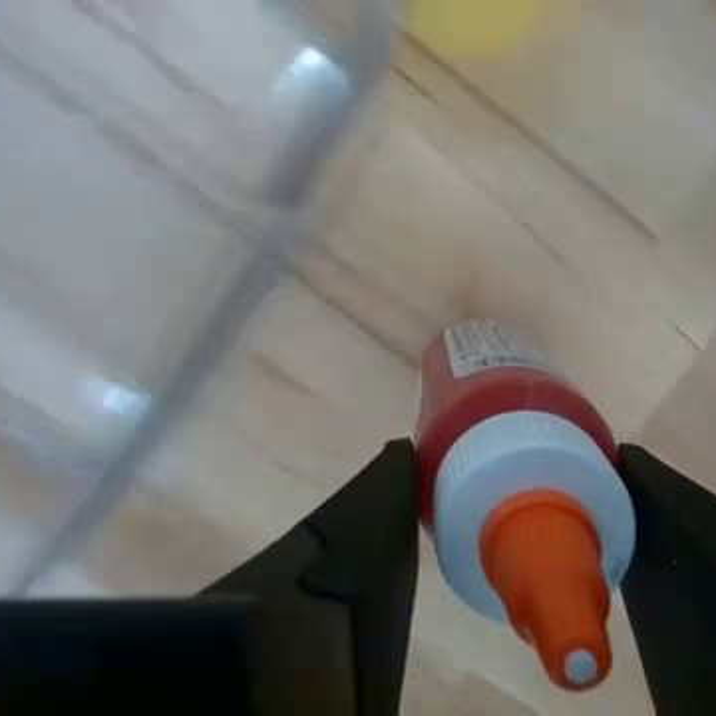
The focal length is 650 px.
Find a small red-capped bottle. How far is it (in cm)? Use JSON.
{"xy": [522, 490], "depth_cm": 8.2}
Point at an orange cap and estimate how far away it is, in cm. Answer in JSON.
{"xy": [539, 537], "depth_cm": 7.5}
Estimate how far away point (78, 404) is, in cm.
19.0
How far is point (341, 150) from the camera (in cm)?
18.2
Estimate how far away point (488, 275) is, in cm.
18.9
